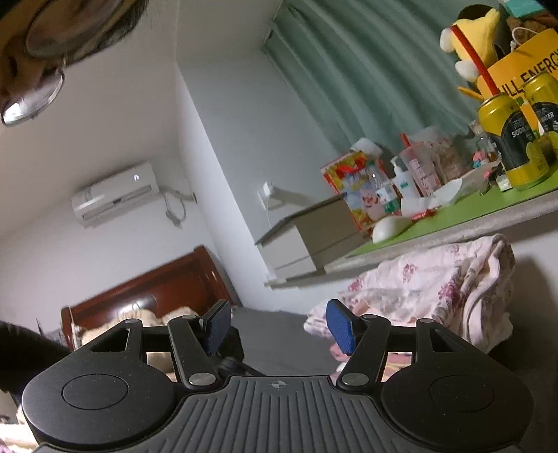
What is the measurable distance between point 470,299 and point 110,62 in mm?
1622

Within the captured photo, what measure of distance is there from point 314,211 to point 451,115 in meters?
0.676

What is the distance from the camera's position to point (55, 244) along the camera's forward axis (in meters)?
1.712

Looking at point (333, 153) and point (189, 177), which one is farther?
point (189, 177)

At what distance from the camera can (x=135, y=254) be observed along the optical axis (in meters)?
1.965

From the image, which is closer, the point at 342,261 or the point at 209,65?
the point at 342,261

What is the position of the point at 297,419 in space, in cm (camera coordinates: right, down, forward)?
(0.4, 3.8, 4.5)

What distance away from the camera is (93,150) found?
150.6 centimetres

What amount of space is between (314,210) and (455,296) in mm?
496

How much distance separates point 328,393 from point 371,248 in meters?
0.488

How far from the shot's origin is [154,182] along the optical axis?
6.628 ft

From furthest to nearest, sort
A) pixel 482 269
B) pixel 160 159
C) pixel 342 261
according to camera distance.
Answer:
pixel 160 159, pixel 342 261, pixel 482 269

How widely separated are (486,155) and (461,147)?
21.6cm

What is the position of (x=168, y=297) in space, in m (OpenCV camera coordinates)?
(-0.864, 0.435, 1.878)

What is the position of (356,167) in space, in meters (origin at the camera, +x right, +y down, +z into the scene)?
(0.299, -0.286, 0.934)

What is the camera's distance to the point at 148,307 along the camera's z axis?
180.7 cm

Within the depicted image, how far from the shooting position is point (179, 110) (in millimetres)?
1538

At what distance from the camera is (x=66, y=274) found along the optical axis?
169.4 centimetres

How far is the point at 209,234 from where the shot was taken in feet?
7.267

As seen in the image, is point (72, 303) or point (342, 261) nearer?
point (342, 261)

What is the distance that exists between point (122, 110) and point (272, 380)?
1.854 metres

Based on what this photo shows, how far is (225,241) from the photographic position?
5.571ft

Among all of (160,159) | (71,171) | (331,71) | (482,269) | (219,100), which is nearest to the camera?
(482,269)
